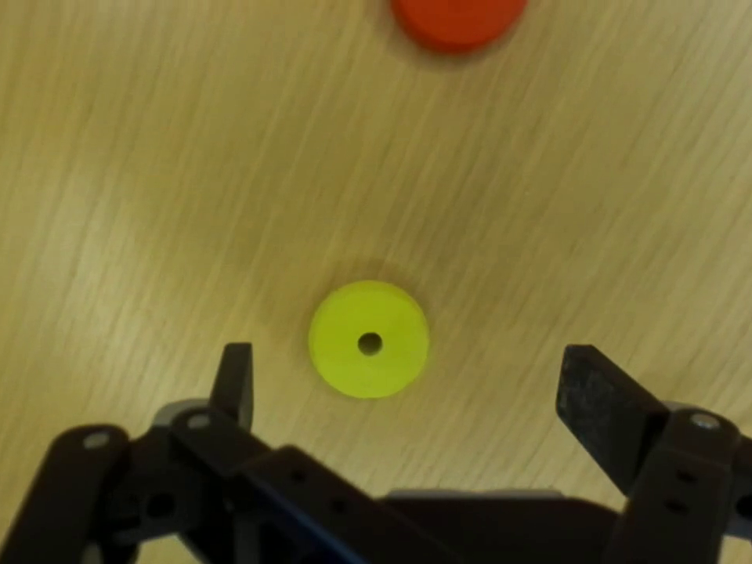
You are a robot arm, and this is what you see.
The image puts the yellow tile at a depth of 7 inches.
